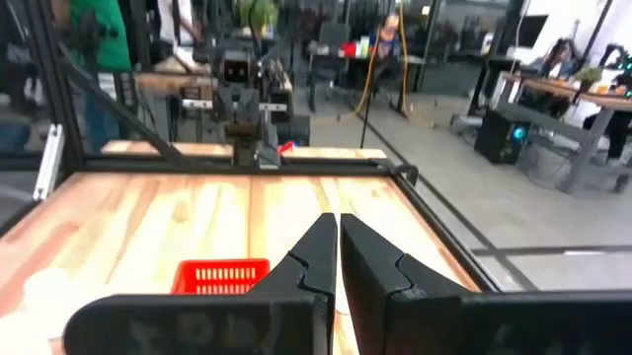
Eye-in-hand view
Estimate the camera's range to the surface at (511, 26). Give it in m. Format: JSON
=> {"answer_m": 4.12}
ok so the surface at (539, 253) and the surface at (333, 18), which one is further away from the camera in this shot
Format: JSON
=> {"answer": "surface at (333, 18)"}
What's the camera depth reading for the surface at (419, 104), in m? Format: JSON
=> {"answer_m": 5.12}
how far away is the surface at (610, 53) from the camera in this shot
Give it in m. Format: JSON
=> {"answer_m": 3.07}
